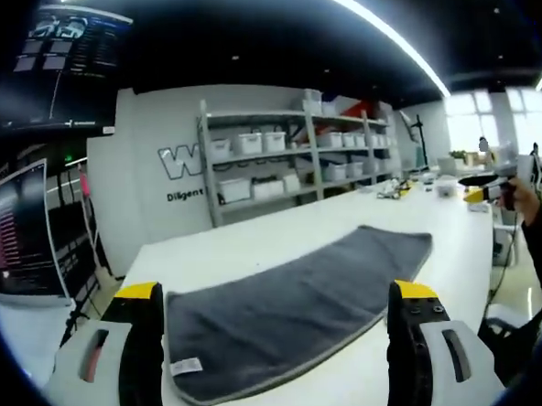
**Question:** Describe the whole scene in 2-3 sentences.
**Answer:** A dark grey towel-like cloth lies on a long white table, with gripper parts with yellow tips at the lower left and lower right. Behind the table, a metal shelf rack holding white bins stands against a white wall with lettering on it. Assorted items sit at the far end of the table, a hand holding something shows at the right edge, and bright windows are in the background.

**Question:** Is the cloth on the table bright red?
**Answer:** No, it's dark grey.

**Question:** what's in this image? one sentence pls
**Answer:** A fisheye view of a workspace with a dark grey cloth laid out on a long white table, with gripper parts at the bottom on both sides and shelves of bins behind.

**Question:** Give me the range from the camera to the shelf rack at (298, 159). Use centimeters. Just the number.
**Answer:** 328

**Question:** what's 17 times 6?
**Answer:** 17 times 6 is 102.

